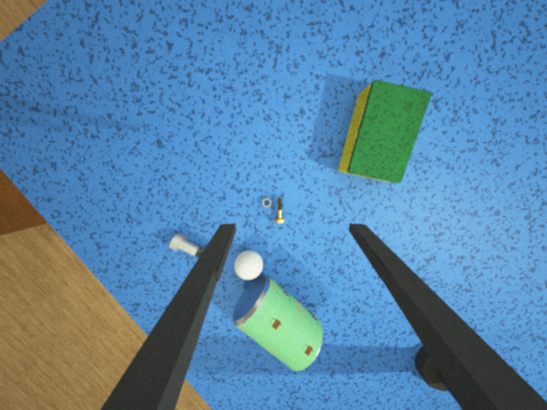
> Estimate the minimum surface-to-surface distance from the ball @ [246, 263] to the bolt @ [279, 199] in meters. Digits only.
0.051
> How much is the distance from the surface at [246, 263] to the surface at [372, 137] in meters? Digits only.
0.215
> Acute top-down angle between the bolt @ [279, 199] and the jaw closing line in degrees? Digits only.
90
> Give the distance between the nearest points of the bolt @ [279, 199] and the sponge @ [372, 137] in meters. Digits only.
0.085
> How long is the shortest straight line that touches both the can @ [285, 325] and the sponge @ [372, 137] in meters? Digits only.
0.172
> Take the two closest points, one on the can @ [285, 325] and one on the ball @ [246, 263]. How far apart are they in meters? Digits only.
0.008
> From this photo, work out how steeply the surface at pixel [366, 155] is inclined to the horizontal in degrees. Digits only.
0
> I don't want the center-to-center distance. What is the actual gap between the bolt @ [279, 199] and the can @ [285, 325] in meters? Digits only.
0.077
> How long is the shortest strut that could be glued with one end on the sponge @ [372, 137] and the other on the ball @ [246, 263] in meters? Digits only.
0.160
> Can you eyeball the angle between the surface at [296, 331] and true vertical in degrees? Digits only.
52
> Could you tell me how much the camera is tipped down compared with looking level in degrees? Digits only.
78
